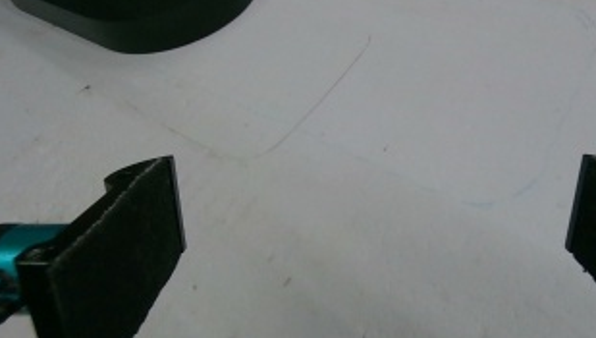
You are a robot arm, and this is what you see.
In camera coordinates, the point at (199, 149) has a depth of 253 millimeters.
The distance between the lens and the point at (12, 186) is 267 millimeters.
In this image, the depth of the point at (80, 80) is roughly 323 millimeters.
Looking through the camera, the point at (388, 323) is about 172 millimeters away.
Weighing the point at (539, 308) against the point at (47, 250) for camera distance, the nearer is the point at (47, 250).
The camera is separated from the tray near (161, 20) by 304 millimeters.
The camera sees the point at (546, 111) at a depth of 218 millimeters.
